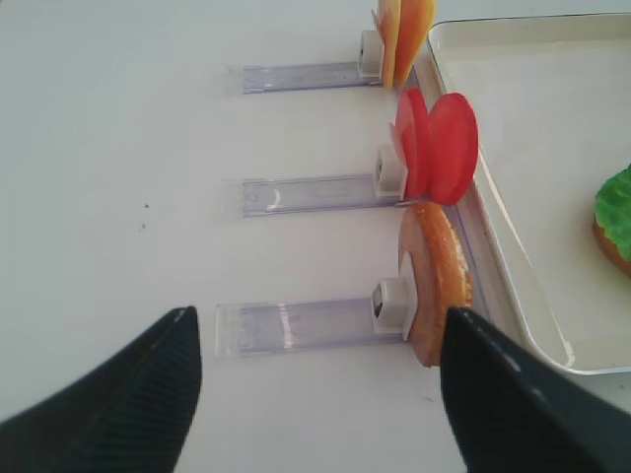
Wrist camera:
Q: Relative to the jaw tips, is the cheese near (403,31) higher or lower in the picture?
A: The cheese near (403,31) is higher in the picture.
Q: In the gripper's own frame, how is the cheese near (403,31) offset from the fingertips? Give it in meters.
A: It's 0.077 m to the right, 0.065 m up and 0.343 m forward in the gripper's frame.
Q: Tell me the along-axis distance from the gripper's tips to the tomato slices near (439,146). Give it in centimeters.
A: I'd say 24.4 cm.
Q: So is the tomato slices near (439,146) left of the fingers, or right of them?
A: Right, no doubt.
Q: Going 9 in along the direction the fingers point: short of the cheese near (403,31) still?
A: yes
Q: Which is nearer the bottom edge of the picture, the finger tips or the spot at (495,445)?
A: The spot at (495,445) is closer to the bottom edge than the finger tips.
